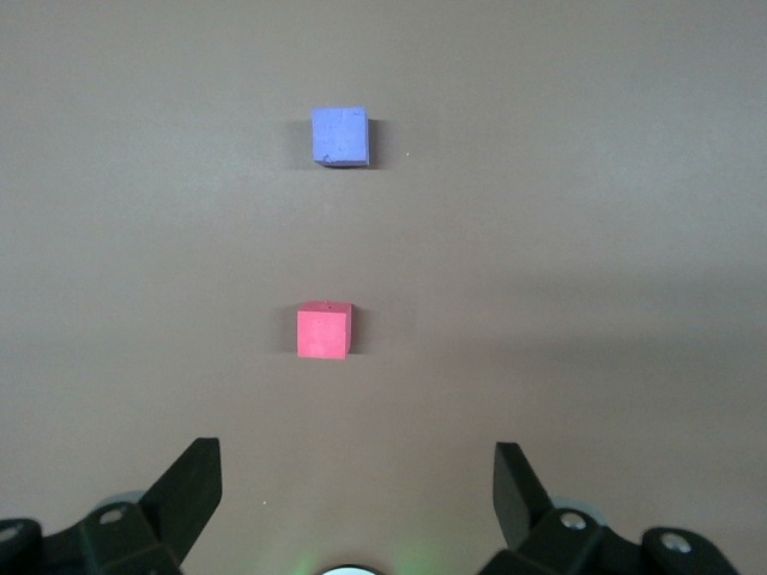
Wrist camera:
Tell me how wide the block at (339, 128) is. 2.5 inches
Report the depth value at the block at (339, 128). 20.8 inches
